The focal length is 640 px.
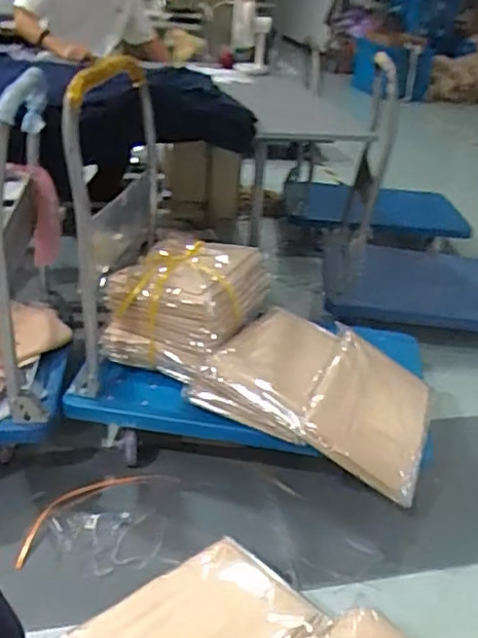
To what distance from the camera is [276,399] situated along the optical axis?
4.609ft

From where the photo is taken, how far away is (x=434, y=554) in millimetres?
1517

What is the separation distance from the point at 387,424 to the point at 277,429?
0.798ft

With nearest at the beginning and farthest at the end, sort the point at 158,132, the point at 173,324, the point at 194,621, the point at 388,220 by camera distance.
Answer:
1. the point at 194,621
2. the point at 173,324
3. the point at 158,132
4. the point at 388,220

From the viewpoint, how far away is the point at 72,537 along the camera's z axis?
139.4 cm

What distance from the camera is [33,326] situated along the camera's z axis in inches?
59.65

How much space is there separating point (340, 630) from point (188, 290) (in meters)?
0.781

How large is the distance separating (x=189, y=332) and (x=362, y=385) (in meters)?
0.419

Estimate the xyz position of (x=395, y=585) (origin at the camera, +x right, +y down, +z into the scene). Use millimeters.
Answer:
(331, 564, 1340)

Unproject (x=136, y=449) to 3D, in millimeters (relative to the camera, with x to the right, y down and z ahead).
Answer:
(-243, 310, 1538)

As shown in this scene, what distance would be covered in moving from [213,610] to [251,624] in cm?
6.9

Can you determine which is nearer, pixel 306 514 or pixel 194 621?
pixel 194 621

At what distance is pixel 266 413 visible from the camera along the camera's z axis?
55.10 inches

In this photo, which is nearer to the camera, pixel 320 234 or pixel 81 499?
pixel 81 499

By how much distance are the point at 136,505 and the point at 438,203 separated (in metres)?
1.932

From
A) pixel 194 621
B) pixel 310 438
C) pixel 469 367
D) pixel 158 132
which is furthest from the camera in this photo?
pixel 469 367

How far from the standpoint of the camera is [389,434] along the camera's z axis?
138.1 cm

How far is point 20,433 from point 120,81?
80.1 cm

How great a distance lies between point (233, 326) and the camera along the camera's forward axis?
1.616 meters

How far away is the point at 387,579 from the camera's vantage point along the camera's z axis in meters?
1.338

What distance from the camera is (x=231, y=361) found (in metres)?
1.464

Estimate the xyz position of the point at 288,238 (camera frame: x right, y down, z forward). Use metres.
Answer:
(0.222, -0.360, 2.886)

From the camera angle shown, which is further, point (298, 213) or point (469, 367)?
point (298, 213)
